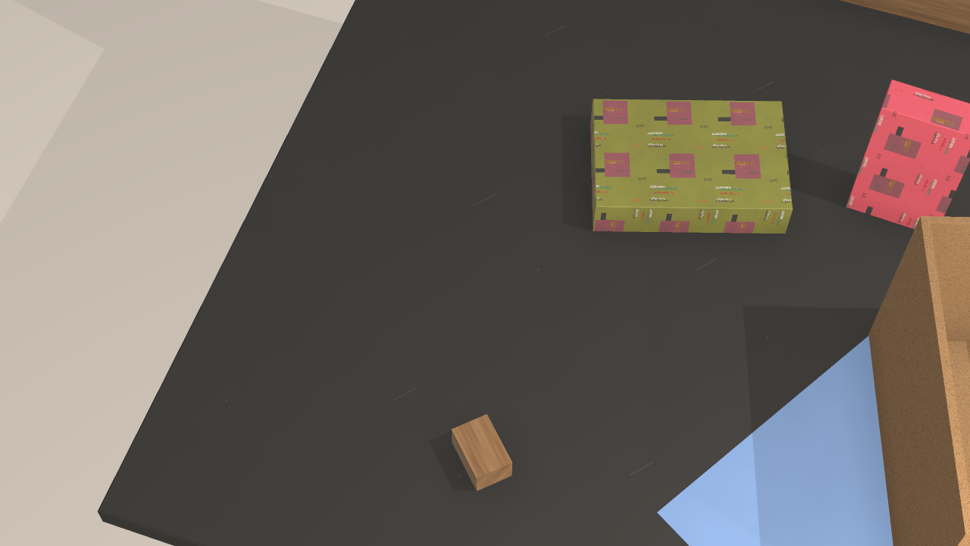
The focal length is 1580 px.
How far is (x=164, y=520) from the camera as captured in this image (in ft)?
4.89

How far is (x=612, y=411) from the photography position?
1.55 m

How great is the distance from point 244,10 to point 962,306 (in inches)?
63.00

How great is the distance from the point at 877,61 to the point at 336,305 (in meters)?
0.67

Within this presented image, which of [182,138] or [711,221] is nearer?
[711,221]

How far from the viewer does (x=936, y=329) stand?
52.99 inches

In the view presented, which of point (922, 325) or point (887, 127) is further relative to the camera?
point (887, 127)

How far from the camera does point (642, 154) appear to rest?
164.8 cm

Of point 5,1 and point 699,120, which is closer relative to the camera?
point 699,120

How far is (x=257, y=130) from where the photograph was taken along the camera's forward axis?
2634 mm

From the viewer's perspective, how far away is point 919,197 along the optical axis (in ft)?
5.28

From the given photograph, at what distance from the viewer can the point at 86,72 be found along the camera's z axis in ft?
8.84

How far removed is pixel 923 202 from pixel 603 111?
0.34 m

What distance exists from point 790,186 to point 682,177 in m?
0.11

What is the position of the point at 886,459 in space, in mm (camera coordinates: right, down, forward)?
(384, 179, 1511)

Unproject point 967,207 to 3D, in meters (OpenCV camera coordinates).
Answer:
(0.511, -0.069, 1.672)

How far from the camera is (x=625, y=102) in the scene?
5.519ft
